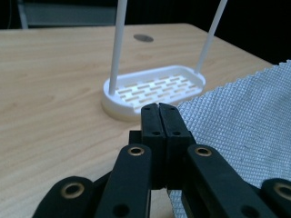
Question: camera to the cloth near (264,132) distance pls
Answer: 18.3 cm

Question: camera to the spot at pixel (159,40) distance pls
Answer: 48.5 cm

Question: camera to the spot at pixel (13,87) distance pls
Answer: 24.8 cm

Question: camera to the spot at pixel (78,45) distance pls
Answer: 37.7 cm

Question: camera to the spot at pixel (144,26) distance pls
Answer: 54.7 cm

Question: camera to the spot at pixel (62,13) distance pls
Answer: 144.8 cm

